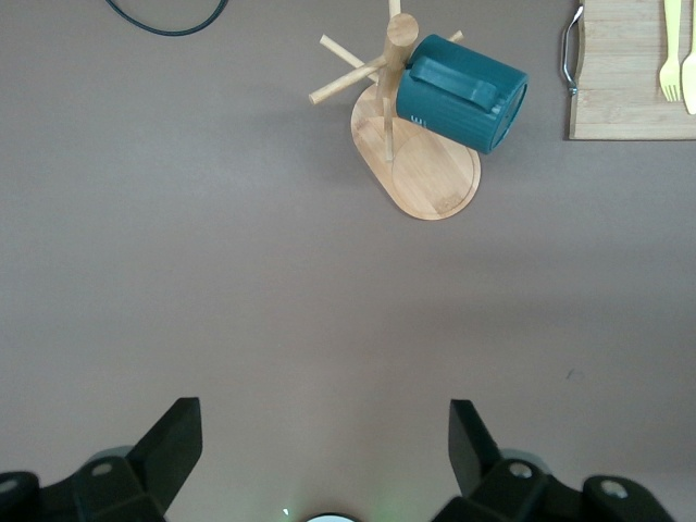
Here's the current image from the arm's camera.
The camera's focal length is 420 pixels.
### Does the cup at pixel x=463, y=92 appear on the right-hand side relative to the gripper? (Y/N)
Y

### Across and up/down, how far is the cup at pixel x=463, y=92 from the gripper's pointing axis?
right 104 millimeters, up 189 millimeters

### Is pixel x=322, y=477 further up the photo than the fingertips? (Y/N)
N

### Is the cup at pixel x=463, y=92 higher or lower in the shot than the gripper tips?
higher

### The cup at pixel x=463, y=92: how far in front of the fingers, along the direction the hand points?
203 millimeters

